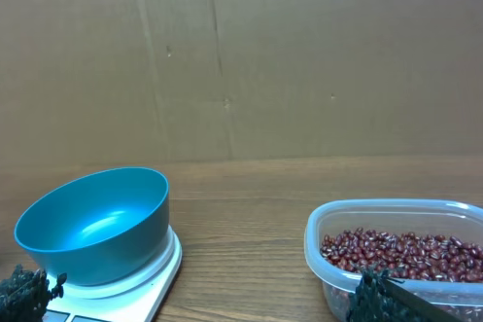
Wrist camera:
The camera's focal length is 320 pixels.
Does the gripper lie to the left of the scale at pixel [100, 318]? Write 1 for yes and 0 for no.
0
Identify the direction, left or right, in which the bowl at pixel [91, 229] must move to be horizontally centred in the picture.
Right
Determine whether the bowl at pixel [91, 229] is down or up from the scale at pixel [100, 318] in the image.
Up
